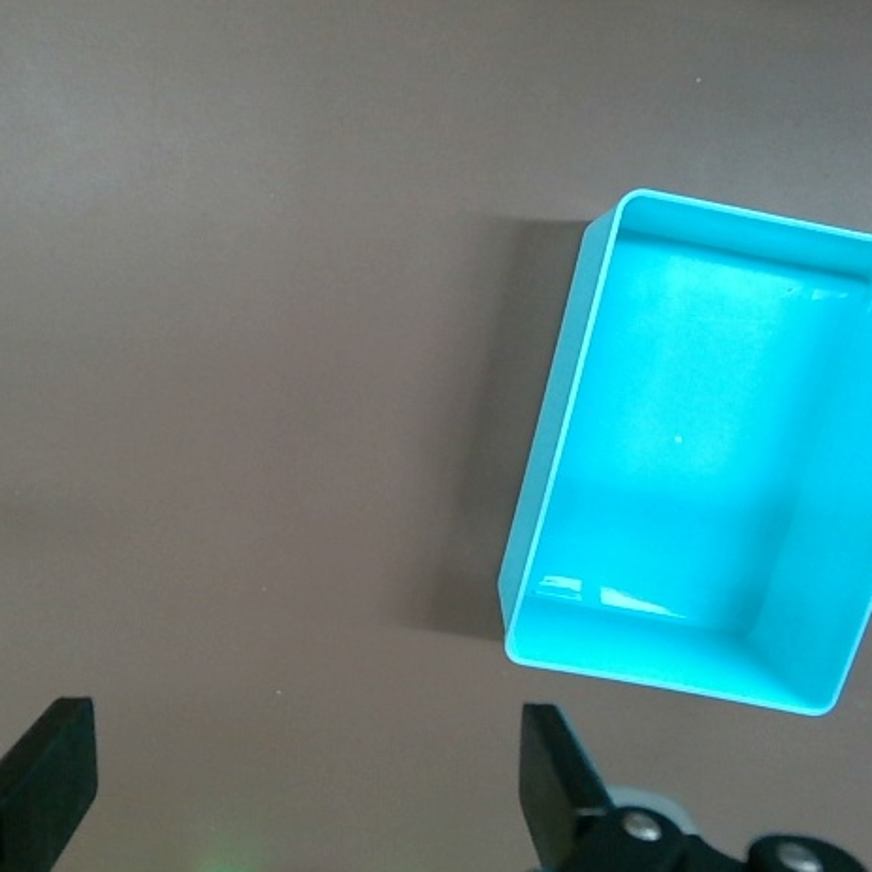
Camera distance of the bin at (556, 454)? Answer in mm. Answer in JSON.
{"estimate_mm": 476}
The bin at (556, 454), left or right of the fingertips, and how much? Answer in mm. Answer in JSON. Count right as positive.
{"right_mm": 141}
